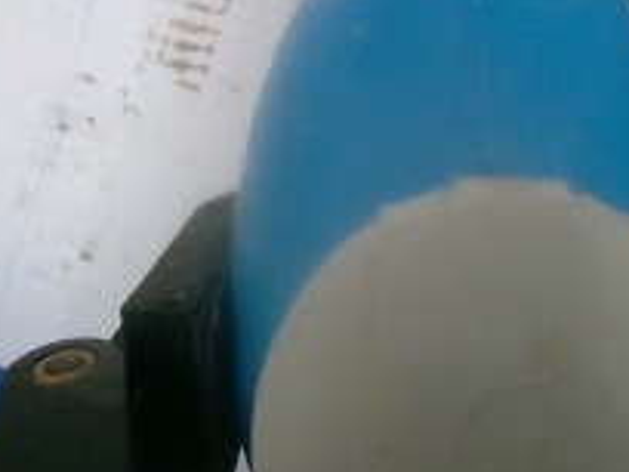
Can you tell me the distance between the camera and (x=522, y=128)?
0.217 ft

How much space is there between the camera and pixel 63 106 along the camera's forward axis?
0.399 metres

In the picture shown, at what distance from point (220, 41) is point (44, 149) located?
0.399ft

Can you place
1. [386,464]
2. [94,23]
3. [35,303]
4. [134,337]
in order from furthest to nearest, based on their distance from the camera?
[35,303] → [94,23] → [134,337] → [386,464]

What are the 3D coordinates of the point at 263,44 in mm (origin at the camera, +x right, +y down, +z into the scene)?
(-28, -109, 379)

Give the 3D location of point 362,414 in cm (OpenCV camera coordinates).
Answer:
(0.4, 1.5, 5.8)

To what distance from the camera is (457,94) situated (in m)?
0.069

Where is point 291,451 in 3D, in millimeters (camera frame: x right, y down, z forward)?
(-2, 19, 62)

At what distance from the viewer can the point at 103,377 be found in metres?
0.074

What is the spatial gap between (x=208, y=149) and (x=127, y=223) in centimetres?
6.5

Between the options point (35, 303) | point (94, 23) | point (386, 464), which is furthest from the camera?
point (35, 303)

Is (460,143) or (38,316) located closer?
(460,143)

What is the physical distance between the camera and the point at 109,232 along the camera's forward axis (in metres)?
0.406

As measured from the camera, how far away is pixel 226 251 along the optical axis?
0.090 meters

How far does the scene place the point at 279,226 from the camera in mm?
76

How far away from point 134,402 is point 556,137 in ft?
0.171

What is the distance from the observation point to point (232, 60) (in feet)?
1.256

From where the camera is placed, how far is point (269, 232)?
0.255 ft

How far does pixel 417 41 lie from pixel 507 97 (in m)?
0.013

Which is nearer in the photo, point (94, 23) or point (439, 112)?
point (439, 112)

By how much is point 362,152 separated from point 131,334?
0.109 ft

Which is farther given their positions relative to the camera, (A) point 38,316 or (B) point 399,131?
(A) point 38,316
